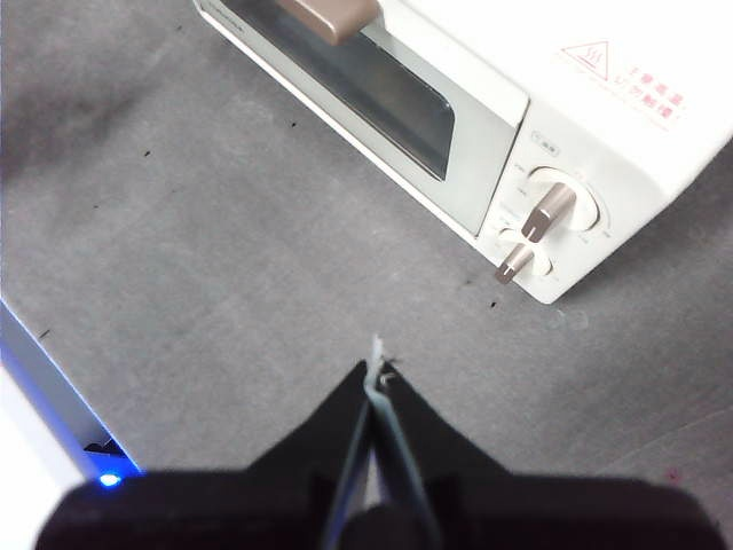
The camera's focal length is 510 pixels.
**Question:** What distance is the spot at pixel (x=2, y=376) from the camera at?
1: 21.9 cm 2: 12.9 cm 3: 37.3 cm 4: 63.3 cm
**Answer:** 3

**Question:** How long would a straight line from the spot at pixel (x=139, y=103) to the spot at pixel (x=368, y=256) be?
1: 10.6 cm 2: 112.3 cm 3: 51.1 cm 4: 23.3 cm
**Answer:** 4

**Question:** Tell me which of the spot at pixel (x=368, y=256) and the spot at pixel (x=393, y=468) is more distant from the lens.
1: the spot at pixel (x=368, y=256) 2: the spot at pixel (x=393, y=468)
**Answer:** 1

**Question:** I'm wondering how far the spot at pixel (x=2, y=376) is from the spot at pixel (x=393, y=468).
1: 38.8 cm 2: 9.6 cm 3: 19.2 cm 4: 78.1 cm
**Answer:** 1

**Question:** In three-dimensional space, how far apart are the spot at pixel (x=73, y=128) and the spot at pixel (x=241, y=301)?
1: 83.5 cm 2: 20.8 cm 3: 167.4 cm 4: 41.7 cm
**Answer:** 2

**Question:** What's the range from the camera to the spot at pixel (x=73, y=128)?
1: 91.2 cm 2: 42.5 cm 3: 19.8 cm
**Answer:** 2

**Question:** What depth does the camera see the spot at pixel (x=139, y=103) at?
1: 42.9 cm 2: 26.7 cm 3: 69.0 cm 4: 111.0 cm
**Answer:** 1

